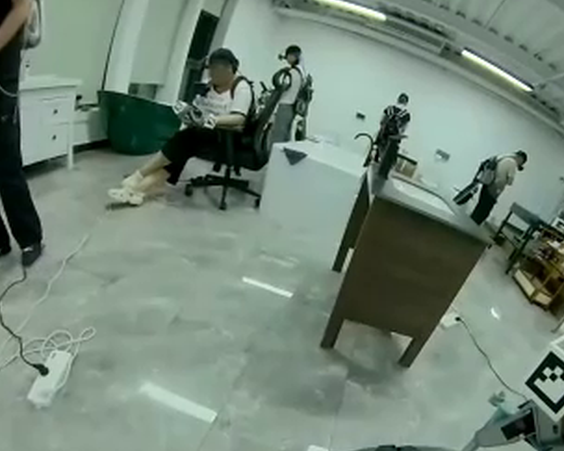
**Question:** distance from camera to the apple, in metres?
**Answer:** not in the image

